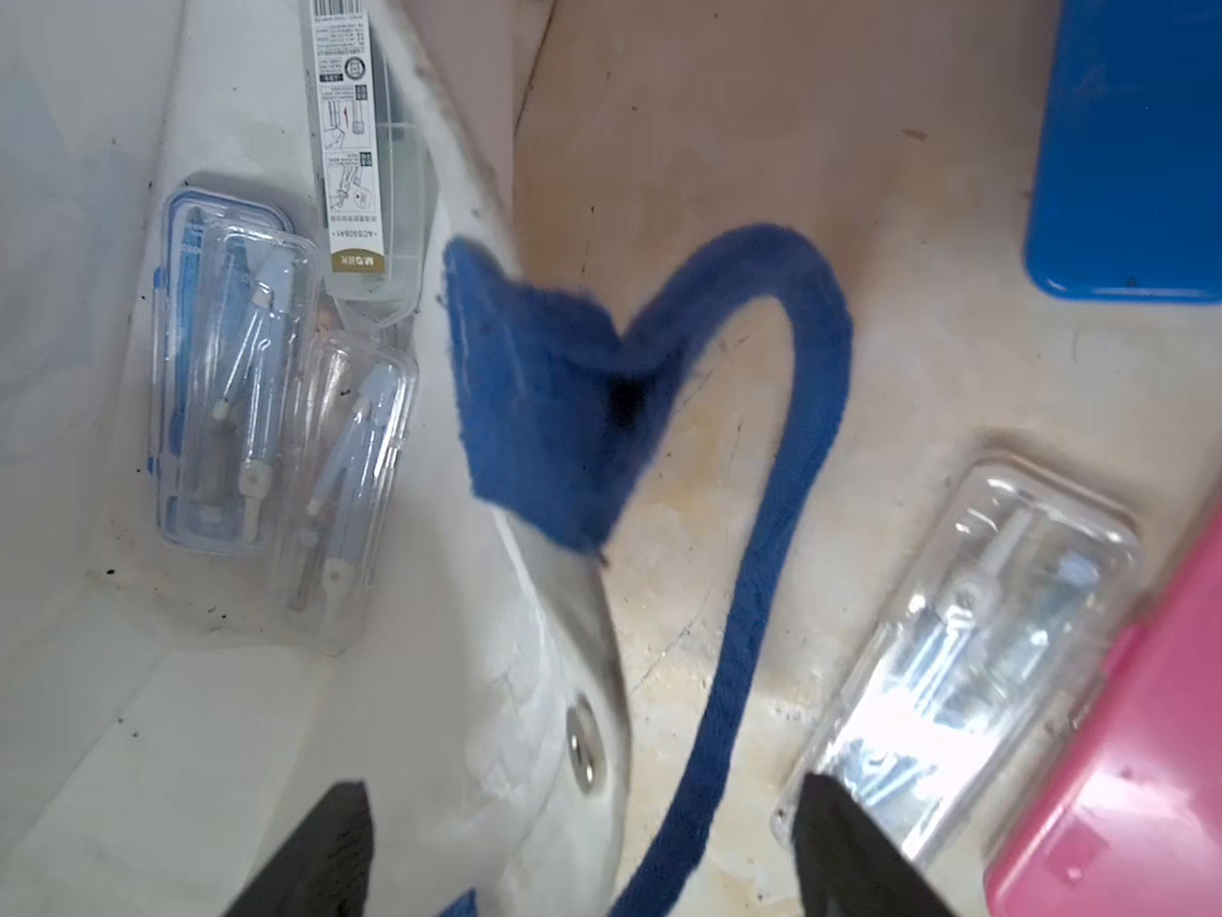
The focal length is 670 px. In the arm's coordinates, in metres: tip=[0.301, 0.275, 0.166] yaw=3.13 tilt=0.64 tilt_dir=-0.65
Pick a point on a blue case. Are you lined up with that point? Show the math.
Blue case: at (1190, 65)
Where the gripper would land if it went straight down: (800, 570)
Error right in the picture ≈ 0.086 m
Error up in the picture ≈ 0.129 m
Picture right, in the arm's axes = (cos(yaw), sin(yaw)) = (cos(3.13), sin(3.13)) = (-1.000, 0.012)
Picture up, in the arm's axes = (-sin(yaw), cos(yaw)) = (-0.012, -1.000)
Move = error right · picture right + error up · picture up = 0.086 · (-1.000, 0.012) + 0.129 · (-0.012, -1.000) = (-0.088, -0.128) m
Goal = tip + move = (0.301, 0.275) + (-0.088, -0.128) = (0.213, 0.147) m
Length of the move = √((-0.088)² + (-0.128)²) = 0.155 m
Lined up (within 0.02 m)? 0.155 ≥ 0.02, so no
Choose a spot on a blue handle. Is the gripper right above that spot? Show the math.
Blue handle: at (774, 523)
Where the gripper would land if it went straight down: (800, 570)
Error right in the picture ≈ -0.009 m
Error up in the picture ≈ 0.014 m
Picture right, in the arm's axes = (cos(yaw), sin(yaw)) = (cos(3.13), sin(3.13)) = (-1.000, 0.012)
Picture up, in the arm's axes = (-sin(yaw), cos(yaw)) = (-0.012, -1.000)
Move = error right · picture right + error up · picture up = -0.009 · (-1.000, 0.012) + 0.014 · (-0.012, -1.000) = (0.009, -0.014) m
Goal = tip + move = (0.301, 0.275) + (0.009, -0.014) = (0.310, 0.261) m
Length of the move = √(0.009² + (-0.014)²) = 0.017 m
Lined up (within 0.02 m)? 0.017 < 0.02, so yes
